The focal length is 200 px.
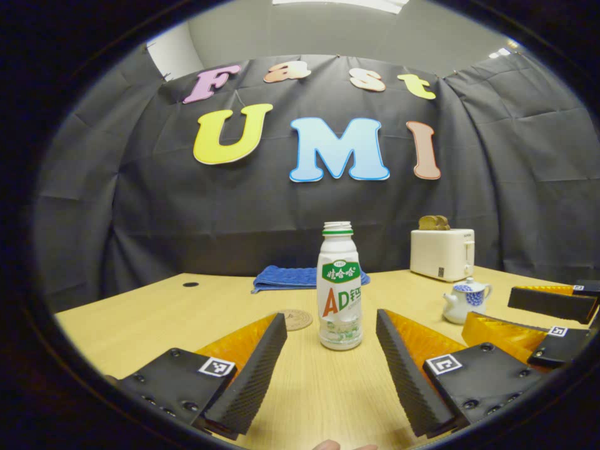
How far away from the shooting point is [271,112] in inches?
28.32

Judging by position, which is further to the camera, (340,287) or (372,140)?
(372,140)

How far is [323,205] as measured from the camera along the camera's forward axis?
69.4cm

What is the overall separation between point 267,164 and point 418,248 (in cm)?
63.5

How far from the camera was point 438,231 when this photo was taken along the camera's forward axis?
1.585 ft

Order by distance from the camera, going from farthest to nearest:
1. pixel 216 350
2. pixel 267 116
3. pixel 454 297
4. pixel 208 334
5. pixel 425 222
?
pixel 267 116 → pixel 425 222 → pixel 208 334 → pixel 454 297 → pixel 216 350

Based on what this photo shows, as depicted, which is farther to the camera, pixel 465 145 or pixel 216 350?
pixel 465 145

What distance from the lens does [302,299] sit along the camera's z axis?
20.25 inches

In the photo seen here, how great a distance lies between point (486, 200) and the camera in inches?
25.13

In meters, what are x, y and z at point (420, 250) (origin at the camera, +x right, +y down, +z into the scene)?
(0.394, 0.095, 0.565)

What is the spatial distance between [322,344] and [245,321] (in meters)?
0.186

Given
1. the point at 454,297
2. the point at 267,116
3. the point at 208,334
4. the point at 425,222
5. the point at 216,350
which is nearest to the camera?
the point at 216,350

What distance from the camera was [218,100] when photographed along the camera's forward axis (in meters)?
0.741

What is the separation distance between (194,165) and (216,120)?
0.833 ft

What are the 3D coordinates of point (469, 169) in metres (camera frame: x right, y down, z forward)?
(0.794, -0.315, 0.662)

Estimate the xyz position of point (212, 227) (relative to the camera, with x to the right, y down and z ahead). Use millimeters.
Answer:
(-339, 8, 717)

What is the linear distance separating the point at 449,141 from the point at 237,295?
3.831ft

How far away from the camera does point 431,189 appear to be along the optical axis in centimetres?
70.0

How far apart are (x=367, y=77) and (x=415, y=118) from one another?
34.9cm

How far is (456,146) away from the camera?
68.8 centimetres

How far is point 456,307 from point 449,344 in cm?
26.1

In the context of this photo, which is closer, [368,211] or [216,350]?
[216,350]

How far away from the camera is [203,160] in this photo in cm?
72.2
